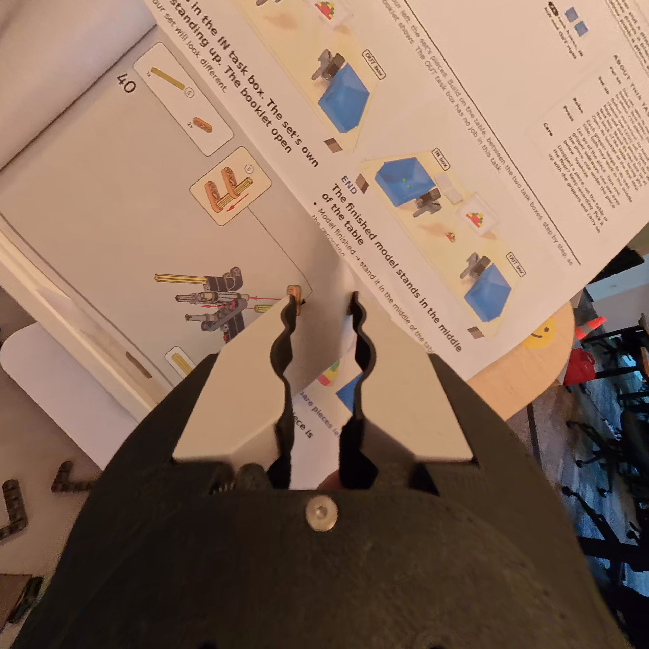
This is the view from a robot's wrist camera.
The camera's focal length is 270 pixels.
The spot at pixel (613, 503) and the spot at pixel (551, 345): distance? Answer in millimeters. roughly 4023mm
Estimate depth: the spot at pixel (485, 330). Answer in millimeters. roughly 158mm
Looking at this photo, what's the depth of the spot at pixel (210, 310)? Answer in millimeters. roughly 149mm
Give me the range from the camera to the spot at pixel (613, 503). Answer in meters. roughly 2.636m
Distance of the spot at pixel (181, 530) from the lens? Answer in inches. roughly 1.8in
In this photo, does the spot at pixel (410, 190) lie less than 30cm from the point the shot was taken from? yes
